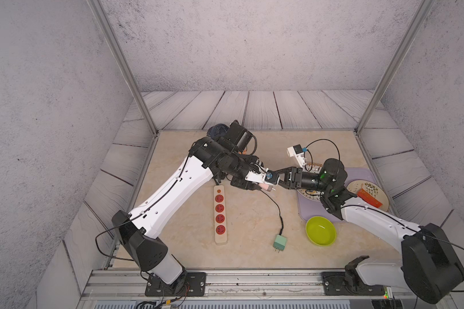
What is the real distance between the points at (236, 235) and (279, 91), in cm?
69.5
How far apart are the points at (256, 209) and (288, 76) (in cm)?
62.6
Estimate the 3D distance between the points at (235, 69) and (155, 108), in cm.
49.3
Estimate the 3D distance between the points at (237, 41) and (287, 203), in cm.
72.1
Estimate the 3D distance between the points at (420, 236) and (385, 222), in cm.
6.5
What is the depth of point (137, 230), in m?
0.408
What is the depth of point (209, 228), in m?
0.878
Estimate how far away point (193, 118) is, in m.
1.208
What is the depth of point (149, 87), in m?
1.060
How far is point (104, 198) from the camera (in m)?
0.835
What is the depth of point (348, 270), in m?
0.671
